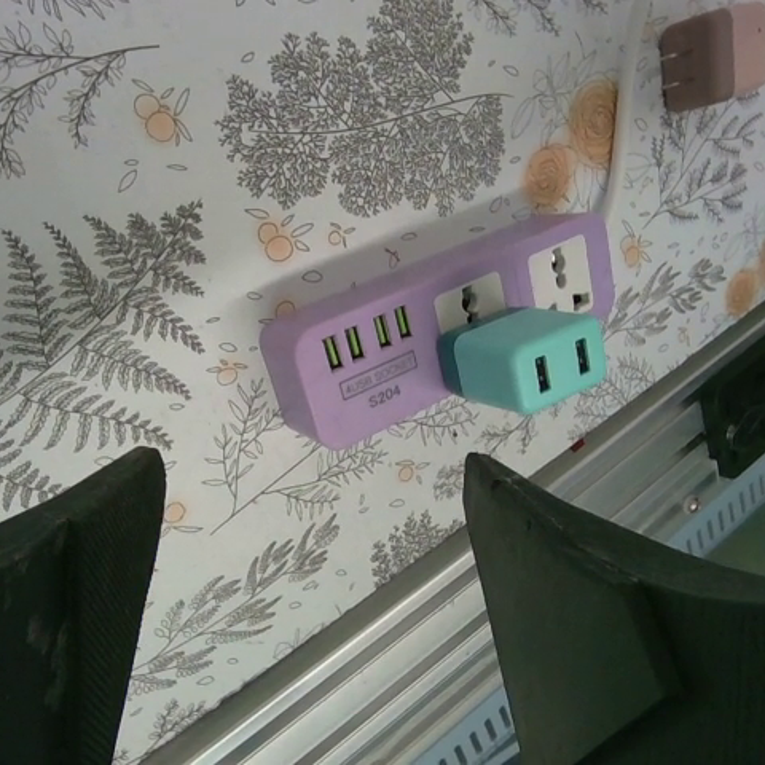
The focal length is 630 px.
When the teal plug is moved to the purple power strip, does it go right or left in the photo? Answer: Left.
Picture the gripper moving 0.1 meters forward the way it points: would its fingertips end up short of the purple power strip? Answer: No.
